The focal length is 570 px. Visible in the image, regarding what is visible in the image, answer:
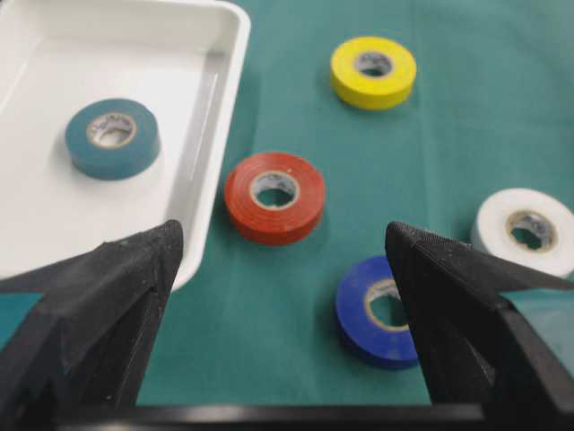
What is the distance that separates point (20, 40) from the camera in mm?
512

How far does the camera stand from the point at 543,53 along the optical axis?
1.789ft

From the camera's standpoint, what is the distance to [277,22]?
55.9cm

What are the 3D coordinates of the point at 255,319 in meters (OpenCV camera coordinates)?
(-0.016, 0.072, 0.382)

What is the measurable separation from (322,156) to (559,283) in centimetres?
36.1

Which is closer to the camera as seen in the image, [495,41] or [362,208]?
[362,208]

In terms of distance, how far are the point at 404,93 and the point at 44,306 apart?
0.44 metres

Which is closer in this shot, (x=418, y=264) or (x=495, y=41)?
(x=418, y=264)

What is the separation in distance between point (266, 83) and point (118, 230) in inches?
7.48

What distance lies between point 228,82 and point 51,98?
15.9 centimetres

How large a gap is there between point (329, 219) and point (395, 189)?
61 mm

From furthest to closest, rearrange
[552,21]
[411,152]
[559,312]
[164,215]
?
[552,21]
[411,152]
[164,215]
[559,312]

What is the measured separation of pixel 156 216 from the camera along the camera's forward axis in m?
0.43

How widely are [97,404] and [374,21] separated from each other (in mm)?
518

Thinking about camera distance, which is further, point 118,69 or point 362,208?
point 118,69

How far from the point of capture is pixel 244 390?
355mm

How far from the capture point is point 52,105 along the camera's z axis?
1.601 feet

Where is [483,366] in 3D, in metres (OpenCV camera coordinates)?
(0.045, 0.035, 0.127)

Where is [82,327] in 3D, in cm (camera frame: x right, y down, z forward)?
(-3.4, 2.0, 9.7)

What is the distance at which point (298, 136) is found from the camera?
0.48 m

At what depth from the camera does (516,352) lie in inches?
3.66

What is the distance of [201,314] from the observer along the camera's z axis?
383 mm

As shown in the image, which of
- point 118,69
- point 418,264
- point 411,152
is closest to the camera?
point 418,264
